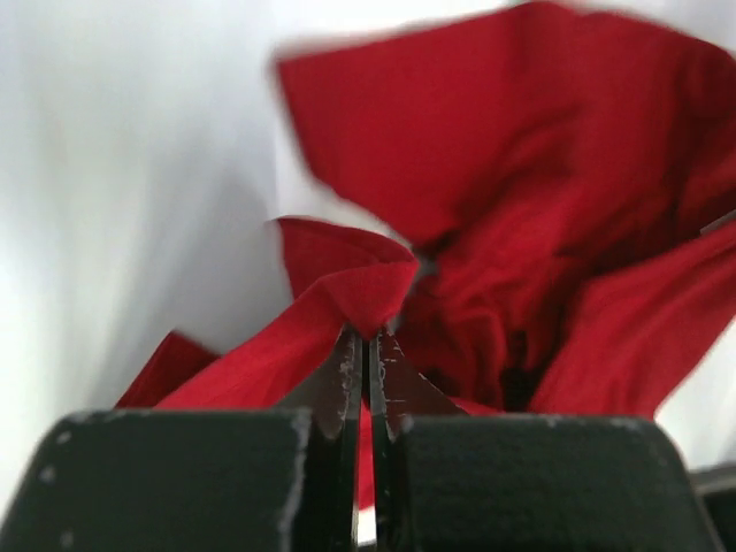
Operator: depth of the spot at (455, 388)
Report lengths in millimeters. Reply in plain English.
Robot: I'd estimate 284 millimetres.
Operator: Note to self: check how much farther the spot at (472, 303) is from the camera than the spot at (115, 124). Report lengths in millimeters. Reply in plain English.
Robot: Estimated 73 millimetres.
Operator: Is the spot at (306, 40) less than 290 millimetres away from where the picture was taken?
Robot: Yes
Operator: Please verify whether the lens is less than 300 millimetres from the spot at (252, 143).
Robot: Yes
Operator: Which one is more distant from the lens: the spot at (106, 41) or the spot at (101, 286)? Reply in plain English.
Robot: The spot at (101, 286) lies farther out.
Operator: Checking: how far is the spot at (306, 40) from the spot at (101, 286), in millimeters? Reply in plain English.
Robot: Approximately 160 millimetres.
